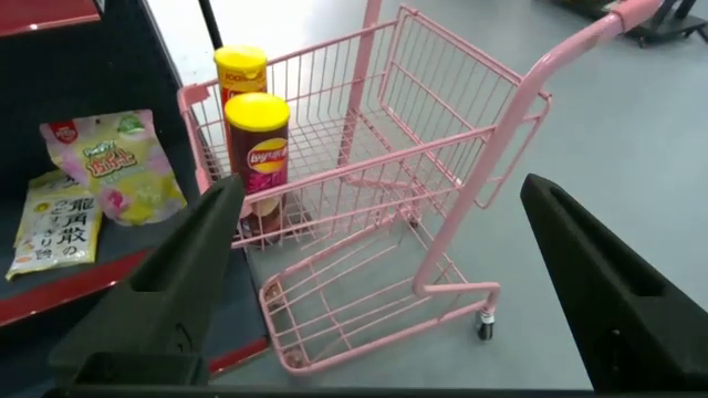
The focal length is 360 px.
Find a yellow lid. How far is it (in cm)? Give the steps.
Location: (257, 111)
Edges: (225, 112), (289, 112)
Span in pixels = 289 - 225 = 64 px
Actual span ~ 6.6 cm
Depth = focal length * actual span / span in pixels = 360 * 6.6 / 64 = 37.1 cm
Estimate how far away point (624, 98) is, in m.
1.868
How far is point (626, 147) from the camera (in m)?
1.628
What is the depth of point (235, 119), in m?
0.375
